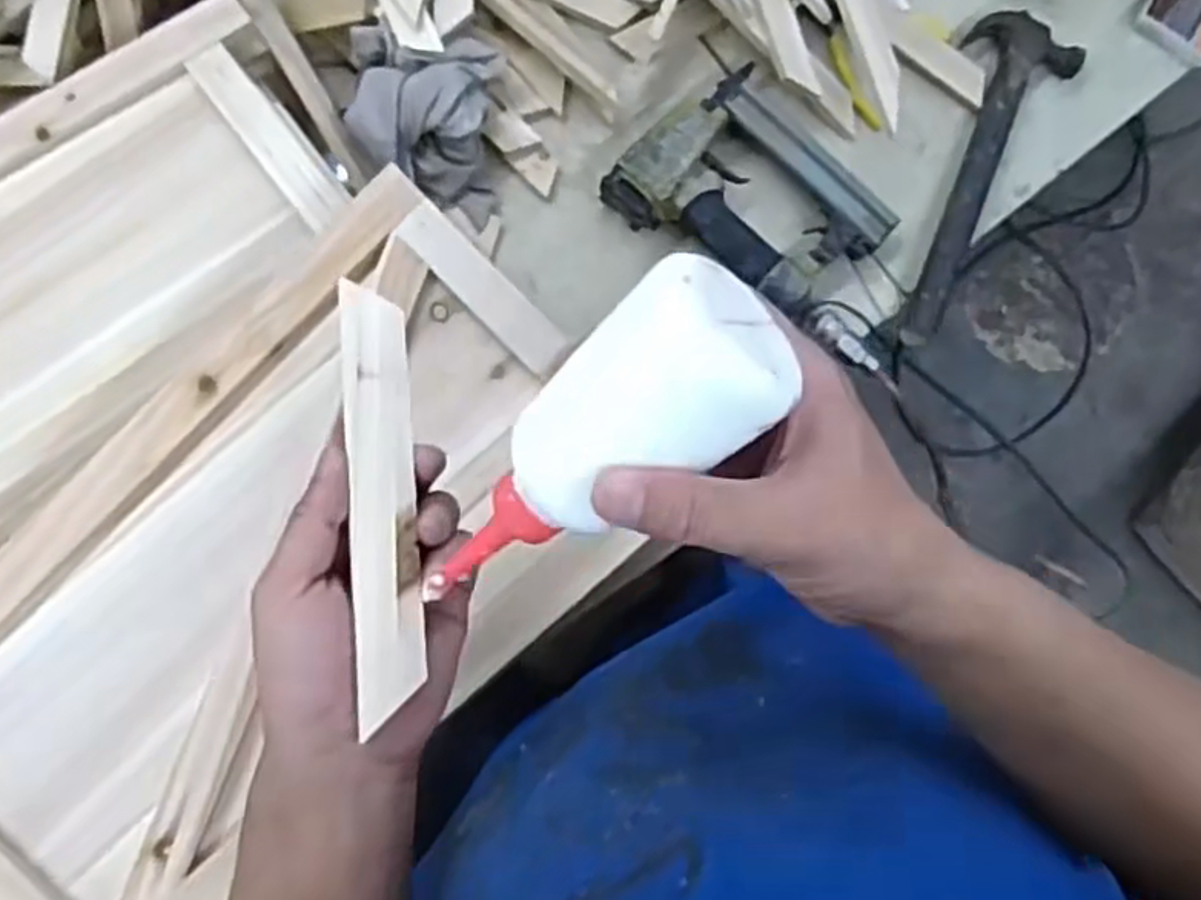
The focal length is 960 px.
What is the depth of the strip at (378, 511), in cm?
41.1
